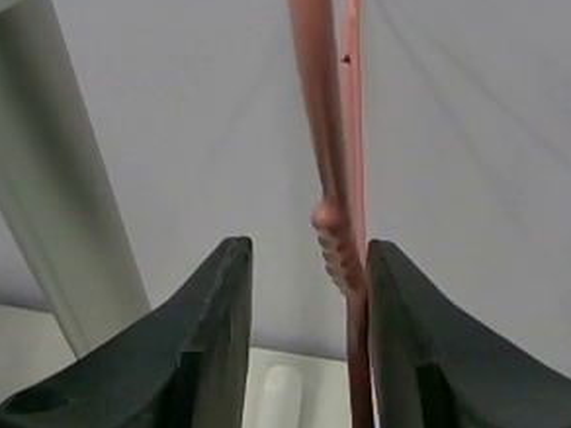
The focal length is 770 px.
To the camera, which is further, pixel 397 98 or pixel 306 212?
pixel 306 212

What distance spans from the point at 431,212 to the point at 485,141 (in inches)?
2.73

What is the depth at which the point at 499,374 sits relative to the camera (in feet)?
0.27

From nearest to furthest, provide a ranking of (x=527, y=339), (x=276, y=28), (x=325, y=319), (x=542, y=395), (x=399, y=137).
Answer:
(x=542, y=395) → (x=276, y=28) → (x=399, y=137) → (x=527, y=339) → (x=325, y=319)

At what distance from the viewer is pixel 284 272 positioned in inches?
21.33

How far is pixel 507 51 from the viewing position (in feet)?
1.12

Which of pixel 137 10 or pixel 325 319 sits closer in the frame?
pixel 137 10

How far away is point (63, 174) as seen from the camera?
127mm

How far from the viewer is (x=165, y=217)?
0.52 m

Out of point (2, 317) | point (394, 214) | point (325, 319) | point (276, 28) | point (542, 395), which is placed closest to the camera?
point (542, 395)

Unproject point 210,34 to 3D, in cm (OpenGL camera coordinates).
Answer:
(-3.7, 9.0, -37.7)

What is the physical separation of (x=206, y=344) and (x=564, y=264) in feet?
1.33

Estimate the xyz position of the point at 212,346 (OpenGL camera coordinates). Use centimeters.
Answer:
(-0.9, -1.6, -9.3)

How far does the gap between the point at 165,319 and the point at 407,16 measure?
268 millimetres

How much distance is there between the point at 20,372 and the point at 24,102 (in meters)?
0.58

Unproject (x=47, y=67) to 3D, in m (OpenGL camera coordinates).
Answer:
(-0.034, 0.021, -0.111)

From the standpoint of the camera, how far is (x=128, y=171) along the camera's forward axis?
1.606ft

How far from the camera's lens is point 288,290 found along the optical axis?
1.838ft

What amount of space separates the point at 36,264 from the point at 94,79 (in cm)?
29.7

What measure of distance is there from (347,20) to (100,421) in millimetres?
302

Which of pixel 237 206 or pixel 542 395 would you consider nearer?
pixel 542 395

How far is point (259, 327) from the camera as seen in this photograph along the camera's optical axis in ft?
2.02

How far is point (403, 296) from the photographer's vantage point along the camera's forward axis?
4.33 inches
